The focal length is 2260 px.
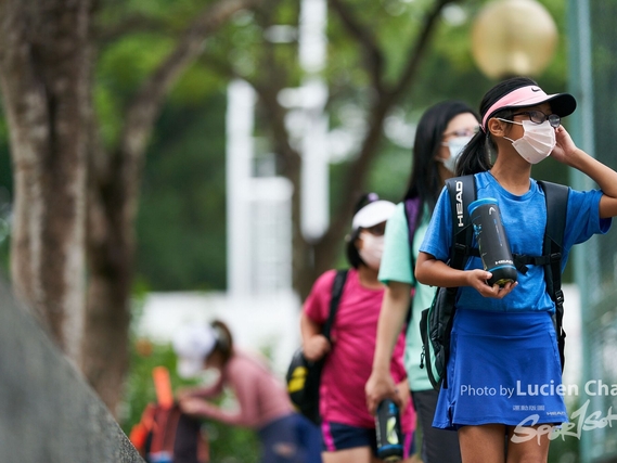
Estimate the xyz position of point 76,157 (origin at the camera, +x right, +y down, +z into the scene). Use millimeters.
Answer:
(-1601, -509, 15573)

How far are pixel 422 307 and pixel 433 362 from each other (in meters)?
1.59

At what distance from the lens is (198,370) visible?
53.4 feet

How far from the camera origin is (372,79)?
2352cm

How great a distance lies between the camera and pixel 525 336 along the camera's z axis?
6549 mm

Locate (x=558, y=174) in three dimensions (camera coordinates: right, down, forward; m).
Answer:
(4.19, -0.96, 37.83)

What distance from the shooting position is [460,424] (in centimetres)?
655

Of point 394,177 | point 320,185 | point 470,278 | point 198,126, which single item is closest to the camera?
point 470,278

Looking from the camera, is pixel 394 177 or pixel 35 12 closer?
pixel 35 12

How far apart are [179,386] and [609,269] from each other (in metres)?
10.5

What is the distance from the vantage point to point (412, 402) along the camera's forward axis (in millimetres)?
8978

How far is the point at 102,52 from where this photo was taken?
25.9m

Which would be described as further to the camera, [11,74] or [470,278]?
[11,74]

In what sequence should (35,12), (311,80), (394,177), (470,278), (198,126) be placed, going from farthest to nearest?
(198,126) > (394,177) > (311,80) > (35,12) > (470,278)

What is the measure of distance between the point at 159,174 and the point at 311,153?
29633 mm

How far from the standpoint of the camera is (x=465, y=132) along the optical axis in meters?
8.67

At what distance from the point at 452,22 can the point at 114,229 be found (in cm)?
823

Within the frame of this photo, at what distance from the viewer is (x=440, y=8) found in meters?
21.5

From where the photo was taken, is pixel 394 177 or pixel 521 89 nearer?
pixel 521 89

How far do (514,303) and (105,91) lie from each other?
22.4 m

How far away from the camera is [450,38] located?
89.0 ft

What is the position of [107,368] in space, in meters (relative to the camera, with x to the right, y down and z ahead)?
(-1.83, 1.24, 20.56)

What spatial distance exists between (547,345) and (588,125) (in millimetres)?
9347
